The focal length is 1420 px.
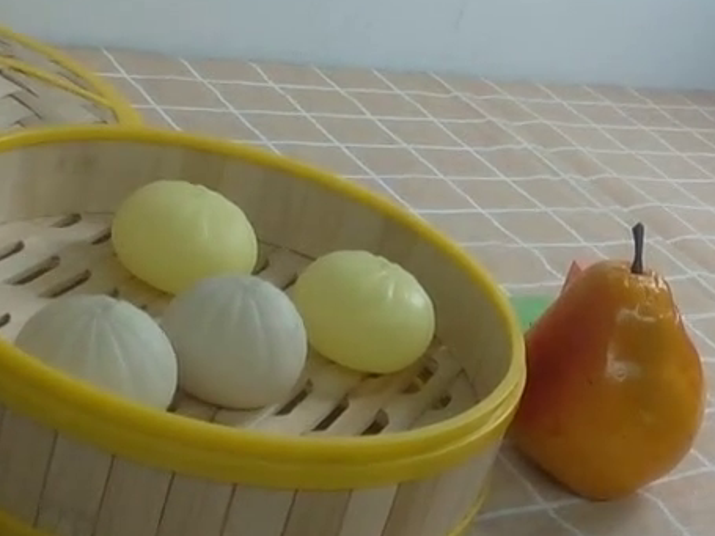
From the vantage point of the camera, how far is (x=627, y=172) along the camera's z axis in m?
0.901

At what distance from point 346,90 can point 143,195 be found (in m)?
0.358

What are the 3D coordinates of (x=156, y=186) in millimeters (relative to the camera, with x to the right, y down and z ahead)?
(-77, -31, 550)

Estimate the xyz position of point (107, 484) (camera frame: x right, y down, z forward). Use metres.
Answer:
(-0.073, 0.063, 0.414)

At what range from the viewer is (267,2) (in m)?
0.876

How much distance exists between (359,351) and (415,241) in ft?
0.251

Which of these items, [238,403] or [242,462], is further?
[238,403]

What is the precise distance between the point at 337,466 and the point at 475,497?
0.272ft

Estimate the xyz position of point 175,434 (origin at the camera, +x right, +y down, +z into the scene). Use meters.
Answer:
(-0.052, 0.048, 0.405)

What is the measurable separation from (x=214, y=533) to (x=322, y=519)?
33 millimetres

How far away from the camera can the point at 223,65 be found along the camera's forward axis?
0.865 m

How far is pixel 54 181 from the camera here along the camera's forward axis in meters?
0.565

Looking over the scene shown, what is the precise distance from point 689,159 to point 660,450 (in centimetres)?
47.2

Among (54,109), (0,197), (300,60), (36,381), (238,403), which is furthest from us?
(300,60)

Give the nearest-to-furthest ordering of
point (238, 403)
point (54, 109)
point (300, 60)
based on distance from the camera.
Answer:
1. point (238, 403)
2. point (54, 109)
3. point (300, 60)

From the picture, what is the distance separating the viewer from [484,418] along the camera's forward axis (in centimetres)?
45.7

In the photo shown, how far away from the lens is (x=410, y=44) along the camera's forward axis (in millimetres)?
949

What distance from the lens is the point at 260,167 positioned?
59.6 cm

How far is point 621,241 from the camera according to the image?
2.597 ft

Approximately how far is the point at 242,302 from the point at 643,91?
67.0 cm

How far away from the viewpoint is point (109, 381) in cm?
43.0

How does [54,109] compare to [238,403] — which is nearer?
[238,403]

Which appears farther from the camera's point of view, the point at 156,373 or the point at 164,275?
the point at 164,275
